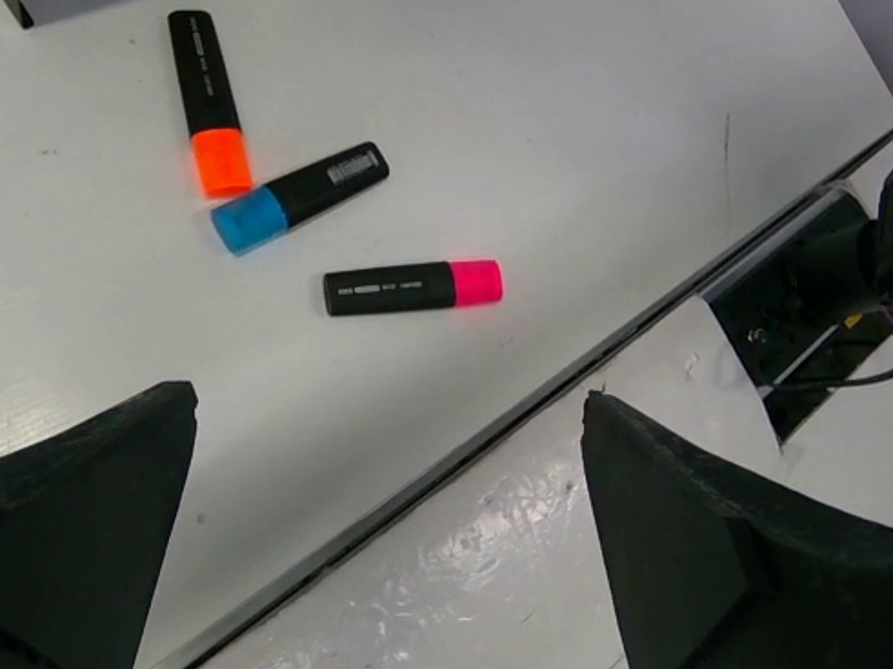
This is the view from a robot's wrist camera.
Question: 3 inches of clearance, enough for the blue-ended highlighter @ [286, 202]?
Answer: Yes.

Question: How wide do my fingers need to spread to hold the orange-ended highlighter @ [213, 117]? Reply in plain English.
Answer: In reality, the orange-ended highlighter @ [213, 117] is 1.0 inches wide.

